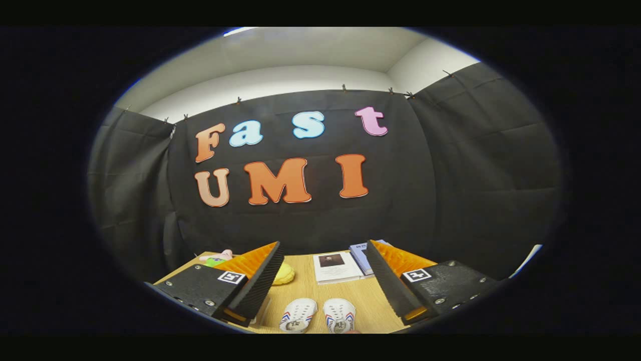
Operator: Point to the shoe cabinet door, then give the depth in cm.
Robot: I'd need a view that shows the shoe cabinet door, and this one doesn't.
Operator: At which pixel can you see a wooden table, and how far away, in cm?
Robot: (305, 293), 47.1 cm
